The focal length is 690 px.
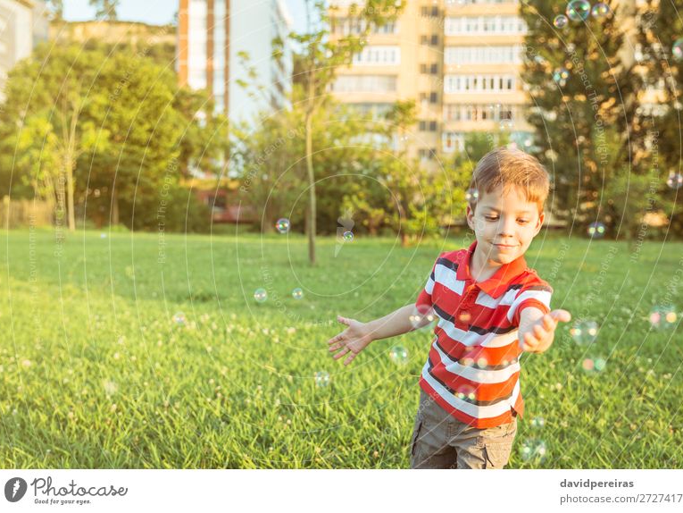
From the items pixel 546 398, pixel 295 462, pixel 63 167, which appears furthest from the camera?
pixel 63 167

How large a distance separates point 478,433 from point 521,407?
20cm

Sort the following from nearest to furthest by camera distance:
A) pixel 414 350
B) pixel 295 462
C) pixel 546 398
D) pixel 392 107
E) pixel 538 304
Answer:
pixel 538 304 < pixel 295 462 < pixel 546 398 < pixel 414 350 < pixel 392 107

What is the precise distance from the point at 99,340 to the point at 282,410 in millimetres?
1726

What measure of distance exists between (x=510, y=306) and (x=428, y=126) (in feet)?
13.7

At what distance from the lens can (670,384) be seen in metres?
3.40

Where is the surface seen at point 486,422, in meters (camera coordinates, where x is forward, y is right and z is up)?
(2.11, 0.44, -0.51)

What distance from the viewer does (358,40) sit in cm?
386

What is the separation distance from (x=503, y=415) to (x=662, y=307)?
3072 mm

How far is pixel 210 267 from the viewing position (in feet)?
24.3

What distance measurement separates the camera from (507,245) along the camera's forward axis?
2051 millimetres

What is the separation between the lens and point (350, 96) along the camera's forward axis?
5234 millimetres

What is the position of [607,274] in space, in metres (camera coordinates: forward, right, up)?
(7.21, 2.80, -0.19)

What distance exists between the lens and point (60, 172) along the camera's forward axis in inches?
338

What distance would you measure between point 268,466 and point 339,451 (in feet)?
0.93

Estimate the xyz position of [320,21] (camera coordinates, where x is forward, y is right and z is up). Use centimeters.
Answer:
(370, -12, 127)

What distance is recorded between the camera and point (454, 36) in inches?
138

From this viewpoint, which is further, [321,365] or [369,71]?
[369,71]

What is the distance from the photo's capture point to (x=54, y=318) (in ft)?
16.3

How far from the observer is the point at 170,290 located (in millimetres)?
6032

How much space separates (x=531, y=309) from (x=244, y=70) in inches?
137

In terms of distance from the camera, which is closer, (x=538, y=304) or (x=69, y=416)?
(x=538, y=304)

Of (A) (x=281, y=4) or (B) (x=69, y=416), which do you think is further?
(A) (x=281, y=4)
